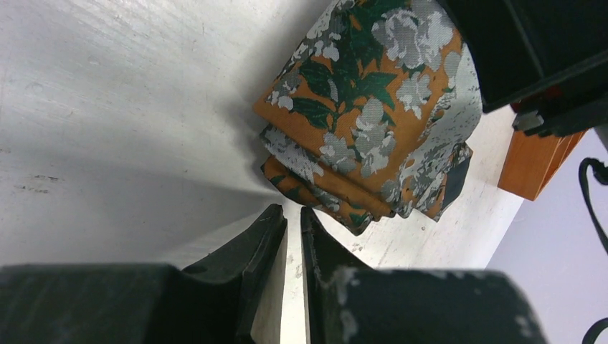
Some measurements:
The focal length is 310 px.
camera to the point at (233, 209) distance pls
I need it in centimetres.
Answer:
That's 14.1 centimetres.
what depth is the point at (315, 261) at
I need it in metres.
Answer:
Somewhere near 0.080 metres.
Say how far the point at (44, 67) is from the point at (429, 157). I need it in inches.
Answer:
It comes to 5.1 inches.
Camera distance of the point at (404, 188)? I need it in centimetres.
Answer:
12.7 centimetres.
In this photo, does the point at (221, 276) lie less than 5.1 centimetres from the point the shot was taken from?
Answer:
Nope.
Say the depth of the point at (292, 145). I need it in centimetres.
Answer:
11.0 centimetres from the camera.
